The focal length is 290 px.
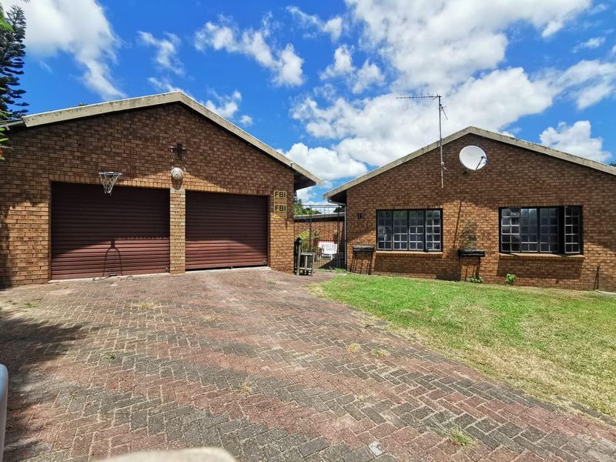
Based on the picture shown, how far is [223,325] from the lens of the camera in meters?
4.81

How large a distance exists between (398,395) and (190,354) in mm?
2515

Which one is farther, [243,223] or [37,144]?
[243,223]

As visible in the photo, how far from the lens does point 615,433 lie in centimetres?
262

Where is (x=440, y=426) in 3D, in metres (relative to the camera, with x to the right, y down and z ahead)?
(1.16, 1.71, 2.56)

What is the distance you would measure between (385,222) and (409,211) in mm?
1023

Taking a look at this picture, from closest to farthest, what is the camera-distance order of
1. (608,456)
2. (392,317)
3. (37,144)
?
(608,456) → (392,317) → (37,144)

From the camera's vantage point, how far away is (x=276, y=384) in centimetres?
312

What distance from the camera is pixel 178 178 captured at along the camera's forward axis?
29.0 ft

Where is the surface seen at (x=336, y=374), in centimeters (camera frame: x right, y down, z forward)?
(32, 165, 337)

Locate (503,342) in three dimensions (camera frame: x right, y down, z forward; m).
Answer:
(3.11, 1.77, 4.68)

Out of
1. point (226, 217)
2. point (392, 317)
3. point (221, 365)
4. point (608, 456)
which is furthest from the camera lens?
point (226, 217)

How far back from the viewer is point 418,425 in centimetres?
257

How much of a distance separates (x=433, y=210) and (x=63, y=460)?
11.9m

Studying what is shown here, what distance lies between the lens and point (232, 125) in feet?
31.8

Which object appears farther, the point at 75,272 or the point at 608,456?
the point at 75,272

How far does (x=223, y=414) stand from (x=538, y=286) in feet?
39.3

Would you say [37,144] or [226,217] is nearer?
[37,144]

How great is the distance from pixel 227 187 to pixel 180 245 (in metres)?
2.36

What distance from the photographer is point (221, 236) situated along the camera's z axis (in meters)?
9.91

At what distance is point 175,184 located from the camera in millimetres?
8906

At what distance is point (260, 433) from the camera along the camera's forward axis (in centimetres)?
241

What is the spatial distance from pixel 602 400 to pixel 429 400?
6.44 ft
